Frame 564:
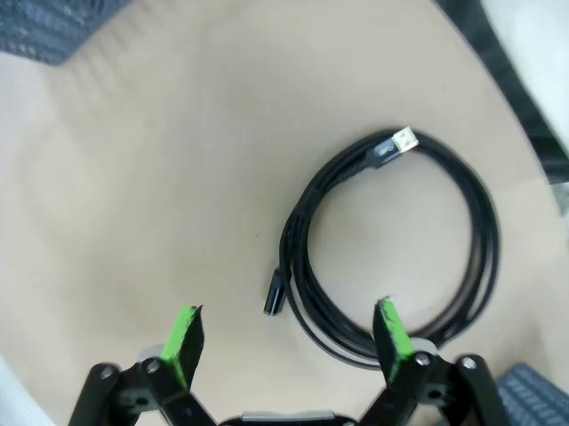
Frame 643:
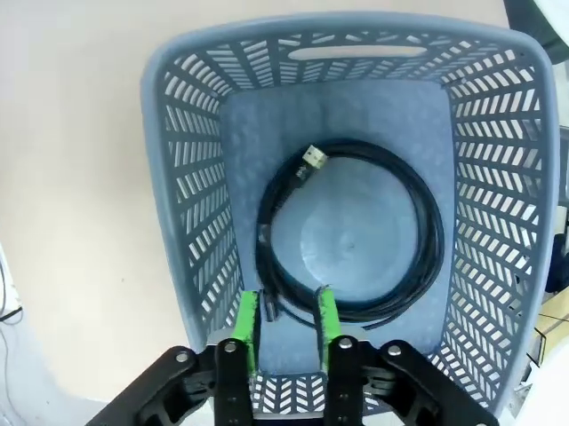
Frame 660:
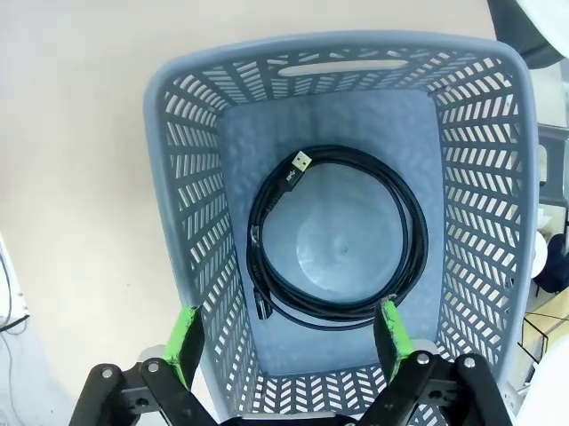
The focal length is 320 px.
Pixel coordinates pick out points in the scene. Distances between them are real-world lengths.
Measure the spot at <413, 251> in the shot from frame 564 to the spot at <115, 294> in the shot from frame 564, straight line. 0.24 m.
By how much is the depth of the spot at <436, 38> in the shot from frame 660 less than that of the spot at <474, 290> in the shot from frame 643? 0.11 m.
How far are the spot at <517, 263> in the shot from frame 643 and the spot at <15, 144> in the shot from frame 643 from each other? 0.47 m.
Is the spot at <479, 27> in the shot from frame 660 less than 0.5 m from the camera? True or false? True.
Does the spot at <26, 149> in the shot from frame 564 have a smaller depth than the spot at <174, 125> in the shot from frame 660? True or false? False.
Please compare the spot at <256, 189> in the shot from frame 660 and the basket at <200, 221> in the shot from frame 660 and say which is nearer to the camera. The basket at <200, 221> in the shot from frame 660.
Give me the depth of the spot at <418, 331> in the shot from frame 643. 0.31 m.
